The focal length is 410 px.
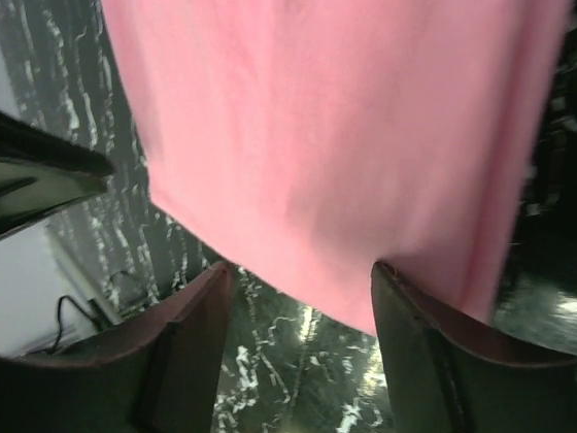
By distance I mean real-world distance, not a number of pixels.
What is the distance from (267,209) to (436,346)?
0.115 m

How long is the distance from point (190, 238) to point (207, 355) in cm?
21.6

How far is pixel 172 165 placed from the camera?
0.251m

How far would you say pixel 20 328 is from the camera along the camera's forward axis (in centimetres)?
86.1

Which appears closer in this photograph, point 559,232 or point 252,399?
point 559,232

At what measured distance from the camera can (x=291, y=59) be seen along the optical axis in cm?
13.9

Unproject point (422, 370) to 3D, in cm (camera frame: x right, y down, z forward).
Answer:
(2.9, 3.3, 8.5)

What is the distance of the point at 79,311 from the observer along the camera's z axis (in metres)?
0.685

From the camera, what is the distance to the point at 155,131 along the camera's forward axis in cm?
25.1

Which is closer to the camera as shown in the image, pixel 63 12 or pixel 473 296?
pixel 473 296

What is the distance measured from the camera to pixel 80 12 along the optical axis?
32.8cm

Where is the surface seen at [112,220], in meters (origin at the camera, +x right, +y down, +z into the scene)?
(-0.194, 0.004, 0.453)

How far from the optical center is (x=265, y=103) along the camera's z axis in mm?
156

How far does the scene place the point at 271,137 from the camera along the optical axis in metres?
0.160

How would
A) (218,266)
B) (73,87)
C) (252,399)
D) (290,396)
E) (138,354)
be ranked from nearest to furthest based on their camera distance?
(138,354) < (218,266) < (290,396) < (252,399) < (73,87)

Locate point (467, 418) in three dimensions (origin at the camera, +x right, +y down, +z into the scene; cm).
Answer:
(2.9, 3.2, 6.3)

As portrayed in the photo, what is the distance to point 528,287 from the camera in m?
0.134

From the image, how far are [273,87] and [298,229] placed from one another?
0.190 ft

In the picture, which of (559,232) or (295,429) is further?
(295,429)

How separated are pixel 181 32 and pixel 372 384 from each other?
20.1 centimetres

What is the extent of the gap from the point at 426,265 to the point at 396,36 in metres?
0.070

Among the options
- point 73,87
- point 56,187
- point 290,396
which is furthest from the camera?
point 73,87

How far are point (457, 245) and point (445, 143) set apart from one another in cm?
3.2
